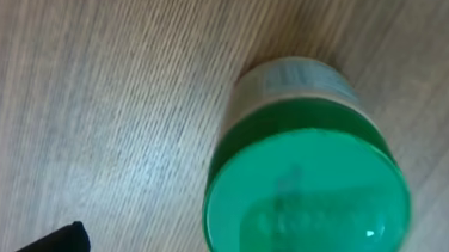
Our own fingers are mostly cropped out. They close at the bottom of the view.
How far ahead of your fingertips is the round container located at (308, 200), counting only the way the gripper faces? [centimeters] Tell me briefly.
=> Roughly 2.4 cm.
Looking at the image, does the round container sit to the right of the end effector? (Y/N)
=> Y
